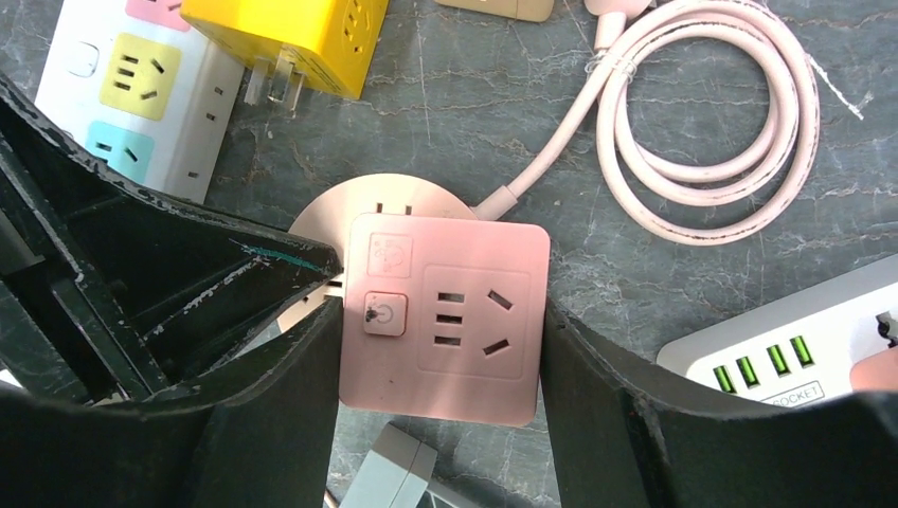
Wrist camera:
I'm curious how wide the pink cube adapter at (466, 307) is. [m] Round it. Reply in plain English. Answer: I'd say 0.06 m.
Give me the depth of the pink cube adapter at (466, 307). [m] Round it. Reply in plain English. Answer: Estimated at 0.13 m.
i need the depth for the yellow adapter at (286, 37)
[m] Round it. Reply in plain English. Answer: About 0.17 m from the camera.
